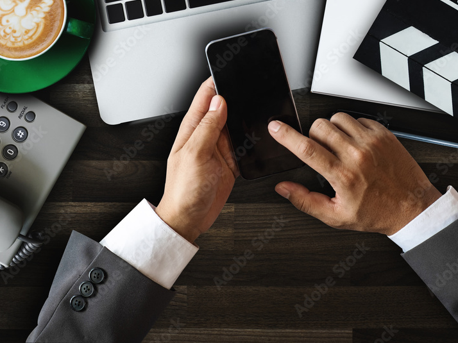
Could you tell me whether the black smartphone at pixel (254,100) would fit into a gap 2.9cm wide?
nope
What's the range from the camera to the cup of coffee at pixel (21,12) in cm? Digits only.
43.9
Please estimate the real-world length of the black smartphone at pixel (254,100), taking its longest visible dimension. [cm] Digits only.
13.8
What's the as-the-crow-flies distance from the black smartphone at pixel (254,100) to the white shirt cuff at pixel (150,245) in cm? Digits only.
16.9
